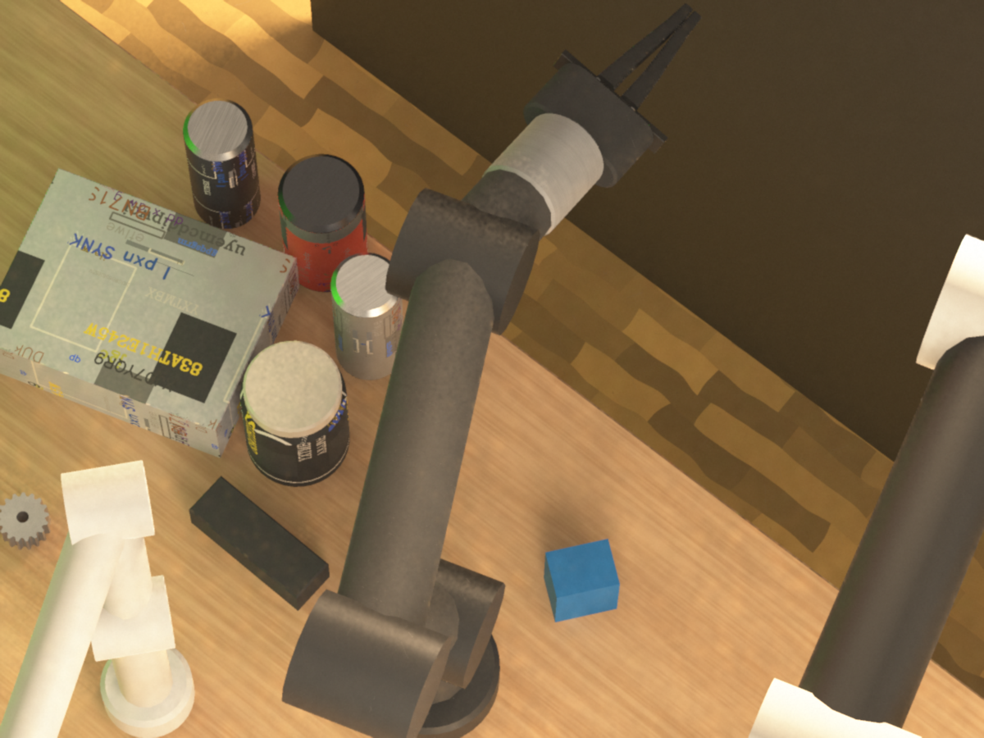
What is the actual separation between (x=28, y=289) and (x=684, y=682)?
0.58 m

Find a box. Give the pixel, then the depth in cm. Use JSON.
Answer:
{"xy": [140, 311], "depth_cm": 289.5}

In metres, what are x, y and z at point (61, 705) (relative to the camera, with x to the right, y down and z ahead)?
(-0.296, 0.232, 2.604)

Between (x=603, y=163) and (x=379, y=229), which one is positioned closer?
(x=603, y=163)

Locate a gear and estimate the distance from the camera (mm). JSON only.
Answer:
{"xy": [26, 529], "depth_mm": 2870}

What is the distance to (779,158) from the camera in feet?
10.71

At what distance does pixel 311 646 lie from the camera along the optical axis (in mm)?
2481

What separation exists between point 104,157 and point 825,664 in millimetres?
949

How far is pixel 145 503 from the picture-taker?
2.58 metres

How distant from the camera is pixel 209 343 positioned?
2886 mm

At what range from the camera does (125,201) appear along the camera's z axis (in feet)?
9.61

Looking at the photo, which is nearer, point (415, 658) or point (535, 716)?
point (415, 658)

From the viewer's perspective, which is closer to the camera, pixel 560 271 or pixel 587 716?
pixel 587 716

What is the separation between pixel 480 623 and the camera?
2663 mm

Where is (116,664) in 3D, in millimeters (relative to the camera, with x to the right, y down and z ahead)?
(-270, 213, 2722)

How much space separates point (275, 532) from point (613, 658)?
272mm

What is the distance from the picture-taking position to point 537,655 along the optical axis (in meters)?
2.86

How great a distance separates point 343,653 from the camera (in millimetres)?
2479

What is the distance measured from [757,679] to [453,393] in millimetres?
382
